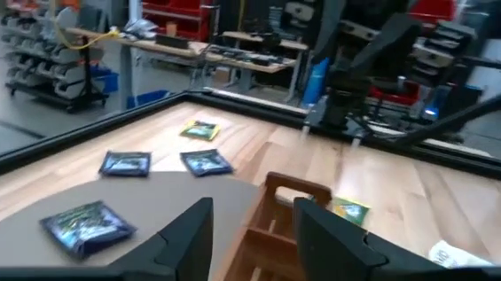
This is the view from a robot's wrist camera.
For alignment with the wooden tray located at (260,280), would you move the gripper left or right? Right, that's it.
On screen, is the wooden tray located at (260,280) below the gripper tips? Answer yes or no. Yes.
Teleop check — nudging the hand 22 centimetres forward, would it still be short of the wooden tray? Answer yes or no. no
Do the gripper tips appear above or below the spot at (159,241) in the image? In the image, the gripper tips are above the spot at (159,241).
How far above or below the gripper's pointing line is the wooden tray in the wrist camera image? Jog 12.8 centimetres down.
